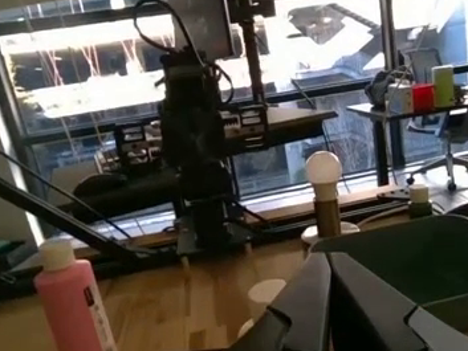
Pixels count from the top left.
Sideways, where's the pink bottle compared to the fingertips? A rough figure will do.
22 centimeters to the left
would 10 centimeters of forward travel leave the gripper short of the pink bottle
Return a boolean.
true
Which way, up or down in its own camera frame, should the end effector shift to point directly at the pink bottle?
down
